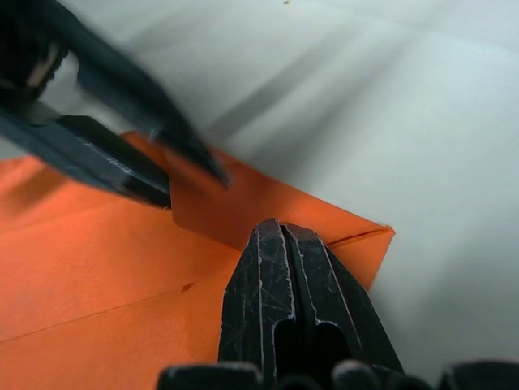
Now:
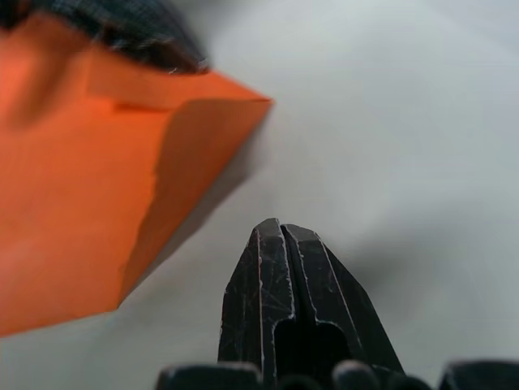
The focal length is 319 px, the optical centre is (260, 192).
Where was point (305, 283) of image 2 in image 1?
on the gripper
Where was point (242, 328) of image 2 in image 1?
on the gripper
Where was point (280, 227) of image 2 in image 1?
on the gripper
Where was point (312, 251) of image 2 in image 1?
on the gripper
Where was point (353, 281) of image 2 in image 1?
on the gripper
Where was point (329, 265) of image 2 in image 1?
on the gripper
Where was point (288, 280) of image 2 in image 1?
on the gripper
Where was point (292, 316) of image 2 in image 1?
on the gripper
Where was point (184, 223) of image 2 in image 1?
out of view
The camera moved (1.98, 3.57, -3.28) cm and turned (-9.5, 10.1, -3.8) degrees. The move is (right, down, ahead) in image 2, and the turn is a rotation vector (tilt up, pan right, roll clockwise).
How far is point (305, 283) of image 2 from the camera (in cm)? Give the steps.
Match in image 1: it moves with the camera, so can't triangulate
Depth ≈ 6.4 cm
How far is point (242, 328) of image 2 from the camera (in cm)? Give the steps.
Match in image 1: it moves with the camera, so can't triangulate
Depth ≈ 5.7 cm
